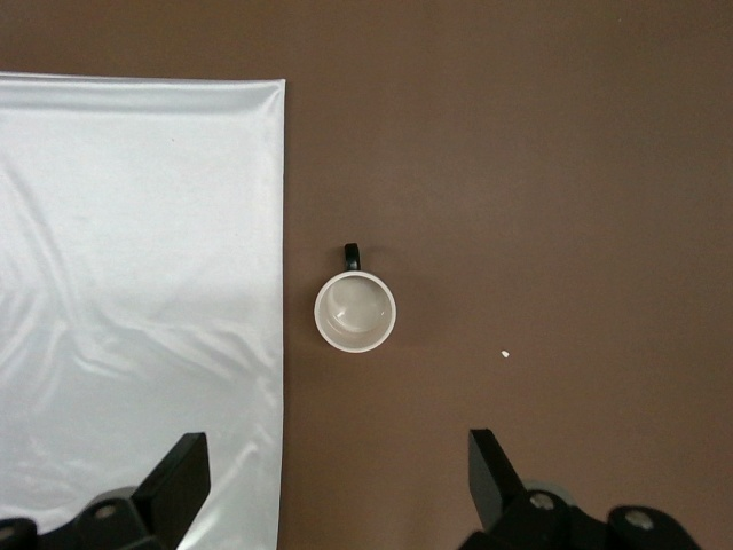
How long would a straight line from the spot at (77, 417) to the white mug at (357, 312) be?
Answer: That's roughly 426 millimetres.
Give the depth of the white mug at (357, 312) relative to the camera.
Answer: The white mug at (357, 312) sits about 605 millimetres away.
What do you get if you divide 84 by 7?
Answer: 12
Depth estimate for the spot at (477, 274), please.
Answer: 600 millimetres from the camera.
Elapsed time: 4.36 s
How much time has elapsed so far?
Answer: 4.36 s
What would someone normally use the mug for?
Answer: Drinking hot beverages
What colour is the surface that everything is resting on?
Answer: The surface is brown.
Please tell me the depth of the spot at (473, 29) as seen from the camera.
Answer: The spot at (473, 29) sits about 574 millimetres away.
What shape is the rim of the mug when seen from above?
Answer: Round
